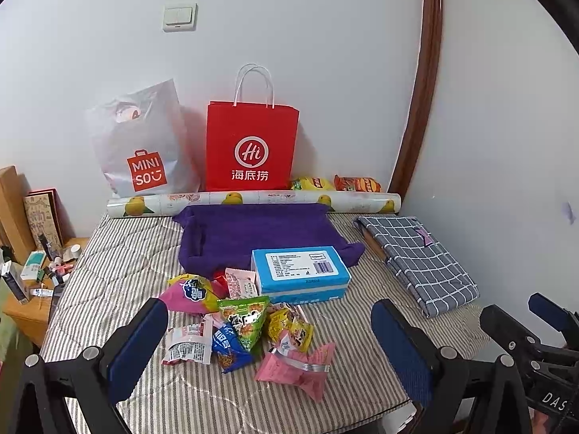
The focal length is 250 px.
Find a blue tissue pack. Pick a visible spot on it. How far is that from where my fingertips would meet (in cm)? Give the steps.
Where the fingertips would meet: pixel (269, 294), depth ≈ 13.1 cm
Blue tissue pack: pixel (301, 274), depth ≈ 38.5 cm
Forward = object depth − fingertip depth = 38.5 − 13.1 = 25.4 cm
Right of the fingertips ≈ 5.1 cm
Down from the fingertips ≈ 3.6 cm
Distance = √(forward² + right² + down²) = √(25.4² + 5.1² + 3.6²) = 26.2 cm
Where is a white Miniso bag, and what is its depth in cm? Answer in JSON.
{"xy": [137, 132], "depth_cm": 46.2}
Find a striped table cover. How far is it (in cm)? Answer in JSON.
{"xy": [188, 409], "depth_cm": 23.2}
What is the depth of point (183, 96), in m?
0.568
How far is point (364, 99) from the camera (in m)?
0.673
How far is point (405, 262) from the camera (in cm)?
47.7
